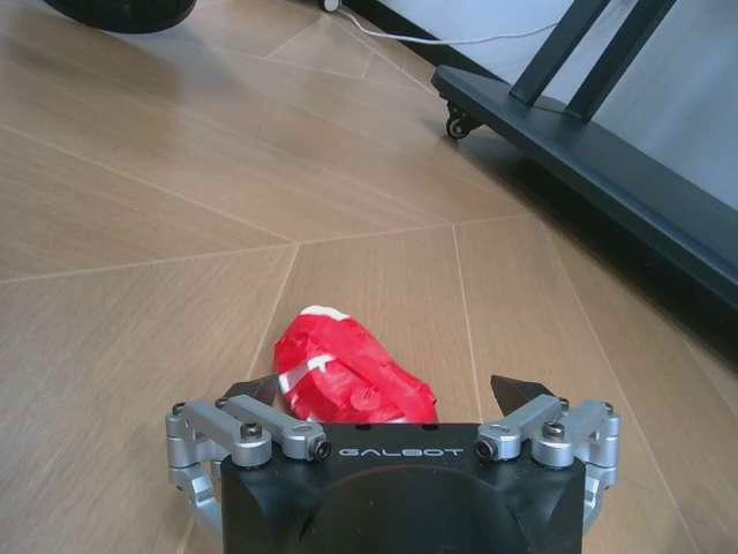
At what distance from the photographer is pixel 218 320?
0.820 ft

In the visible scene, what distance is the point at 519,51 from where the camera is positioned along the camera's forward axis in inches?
39.55

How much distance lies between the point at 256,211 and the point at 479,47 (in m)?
0.953

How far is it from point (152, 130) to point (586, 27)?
2.012 feet

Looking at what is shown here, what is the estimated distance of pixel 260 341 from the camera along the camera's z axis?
0.824ft

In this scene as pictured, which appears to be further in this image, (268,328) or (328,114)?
(328,114)

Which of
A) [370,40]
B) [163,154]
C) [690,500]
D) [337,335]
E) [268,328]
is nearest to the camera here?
[337,335]

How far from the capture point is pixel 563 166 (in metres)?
0.542

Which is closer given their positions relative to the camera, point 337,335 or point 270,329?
point 337,335

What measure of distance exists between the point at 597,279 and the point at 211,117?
45.0 centimetres

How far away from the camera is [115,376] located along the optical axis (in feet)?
0.664

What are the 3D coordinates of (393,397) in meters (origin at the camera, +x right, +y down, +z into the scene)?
(0.014, 0.055, 0.210)

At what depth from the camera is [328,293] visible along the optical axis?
1.002 feet

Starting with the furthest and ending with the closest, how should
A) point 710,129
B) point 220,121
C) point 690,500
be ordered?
point 710,129
point 220,121
point 690,500

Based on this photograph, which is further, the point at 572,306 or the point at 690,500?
the point at 572,306

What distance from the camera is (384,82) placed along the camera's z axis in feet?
2.689

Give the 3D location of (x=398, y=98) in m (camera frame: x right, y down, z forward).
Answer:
(0.058, -0.310, 0.771)

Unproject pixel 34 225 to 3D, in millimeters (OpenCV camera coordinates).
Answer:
(-183, -30, 248)

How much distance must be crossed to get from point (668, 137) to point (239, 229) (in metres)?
0.863

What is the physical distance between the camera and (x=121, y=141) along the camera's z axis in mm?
345

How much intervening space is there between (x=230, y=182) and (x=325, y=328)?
0.620ft

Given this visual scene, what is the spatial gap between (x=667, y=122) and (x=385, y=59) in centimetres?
56.7

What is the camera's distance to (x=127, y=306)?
0.763ft
